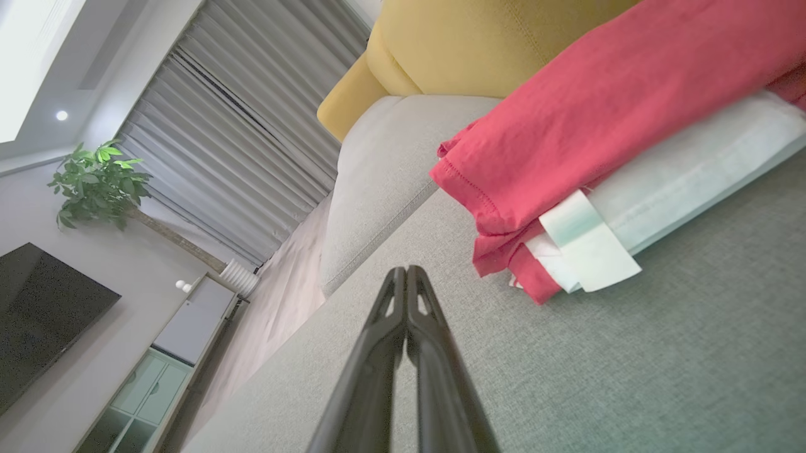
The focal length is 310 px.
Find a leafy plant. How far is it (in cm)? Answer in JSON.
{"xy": [99, 181], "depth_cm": 250.7}
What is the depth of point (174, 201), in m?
3.55
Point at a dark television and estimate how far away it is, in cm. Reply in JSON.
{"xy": [71, 296], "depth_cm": 207.7}
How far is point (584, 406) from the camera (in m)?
0.14
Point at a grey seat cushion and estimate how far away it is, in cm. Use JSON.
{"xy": [362, 205], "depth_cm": 69.3}
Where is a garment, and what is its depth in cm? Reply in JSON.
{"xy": [687, 54], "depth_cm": 14.9}
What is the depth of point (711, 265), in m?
0.13
